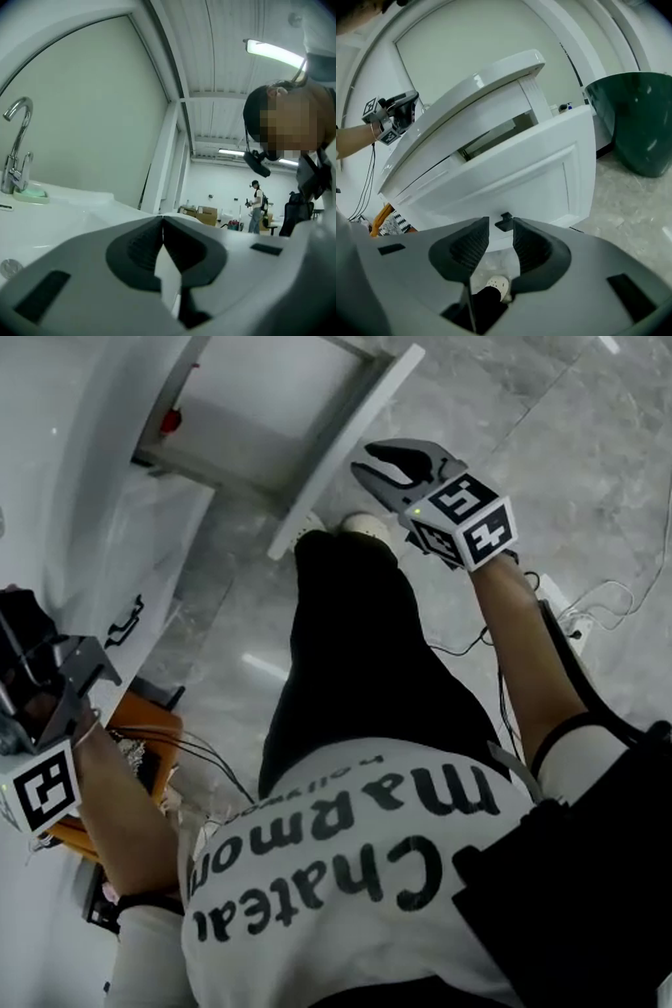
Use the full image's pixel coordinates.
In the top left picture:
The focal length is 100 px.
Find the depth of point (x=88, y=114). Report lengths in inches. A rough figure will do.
19 in

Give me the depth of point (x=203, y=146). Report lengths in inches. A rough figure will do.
135 in

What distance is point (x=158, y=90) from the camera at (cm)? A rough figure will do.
126 cm

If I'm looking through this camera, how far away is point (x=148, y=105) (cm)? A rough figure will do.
110 cm

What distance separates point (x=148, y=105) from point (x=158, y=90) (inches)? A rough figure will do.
17 in

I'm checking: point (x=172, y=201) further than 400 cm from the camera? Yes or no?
No

